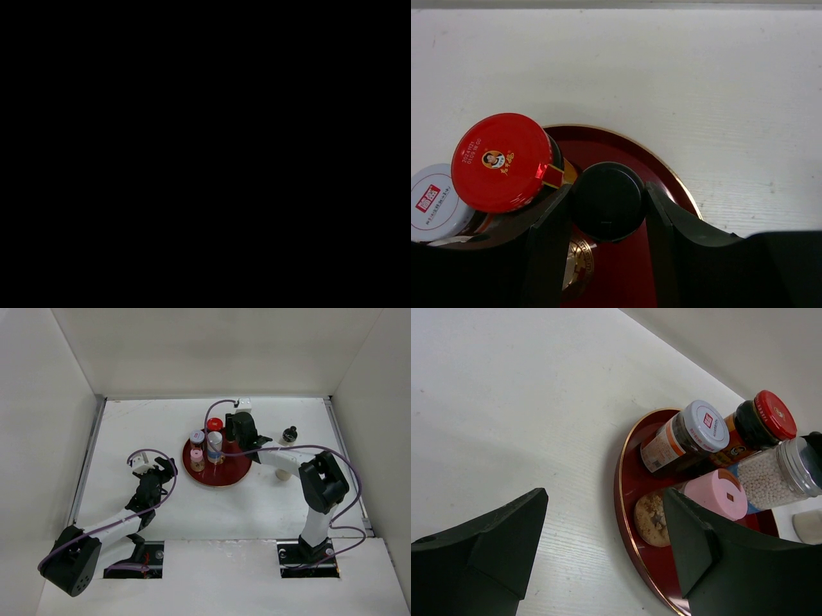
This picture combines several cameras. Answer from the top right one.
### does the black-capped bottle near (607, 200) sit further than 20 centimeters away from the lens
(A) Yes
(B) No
B

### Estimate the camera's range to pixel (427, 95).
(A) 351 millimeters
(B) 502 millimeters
A

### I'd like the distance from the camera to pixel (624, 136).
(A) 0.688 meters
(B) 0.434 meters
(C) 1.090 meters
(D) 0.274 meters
D

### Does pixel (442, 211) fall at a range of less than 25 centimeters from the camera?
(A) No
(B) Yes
B

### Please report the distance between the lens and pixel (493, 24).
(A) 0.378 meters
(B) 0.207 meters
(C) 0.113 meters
A

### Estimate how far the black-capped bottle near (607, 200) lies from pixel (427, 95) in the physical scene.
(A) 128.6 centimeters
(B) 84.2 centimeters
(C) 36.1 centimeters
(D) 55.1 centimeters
C

